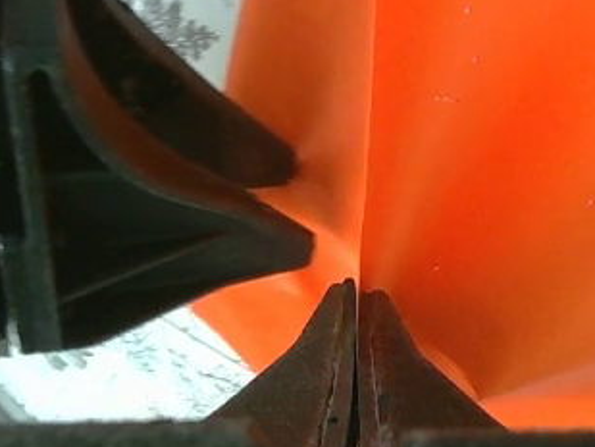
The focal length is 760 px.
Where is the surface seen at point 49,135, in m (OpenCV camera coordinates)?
(-0.050, -0.018, 0.159)

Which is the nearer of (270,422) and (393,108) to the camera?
(270,422)

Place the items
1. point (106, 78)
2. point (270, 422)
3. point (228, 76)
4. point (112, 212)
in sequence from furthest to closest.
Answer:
point (228, 76) → point (106, 78) → point (112, 212) → point (270, 422)

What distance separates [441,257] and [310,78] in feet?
0.25

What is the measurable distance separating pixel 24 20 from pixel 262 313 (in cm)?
14.7

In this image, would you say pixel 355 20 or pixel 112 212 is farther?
pixel 355 20

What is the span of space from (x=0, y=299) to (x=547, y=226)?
145 mm

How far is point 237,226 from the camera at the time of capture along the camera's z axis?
8.22 inches

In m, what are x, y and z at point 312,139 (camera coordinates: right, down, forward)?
(0.005, -0.028, 0.252)

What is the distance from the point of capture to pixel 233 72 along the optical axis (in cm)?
26.9

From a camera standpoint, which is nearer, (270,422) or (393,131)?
(270,422)

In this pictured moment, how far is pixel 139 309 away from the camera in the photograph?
0.705 feet

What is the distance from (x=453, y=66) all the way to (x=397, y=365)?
0.14 meters

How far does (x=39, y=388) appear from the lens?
345mm

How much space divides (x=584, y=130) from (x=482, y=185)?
3.2 centimetres

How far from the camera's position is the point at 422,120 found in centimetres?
22.3

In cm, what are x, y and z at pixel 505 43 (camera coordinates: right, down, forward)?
(5.9, -5.1, 20.9)

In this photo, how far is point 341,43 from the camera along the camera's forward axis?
0.24 m

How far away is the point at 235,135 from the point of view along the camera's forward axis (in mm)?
237

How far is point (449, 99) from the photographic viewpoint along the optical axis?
217 millimetres

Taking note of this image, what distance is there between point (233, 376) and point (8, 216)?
0.431ft

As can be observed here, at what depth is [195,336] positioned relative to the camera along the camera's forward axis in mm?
292

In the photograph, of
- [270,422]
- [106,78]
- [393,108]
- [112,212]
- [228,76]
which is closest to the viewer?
[270,422]
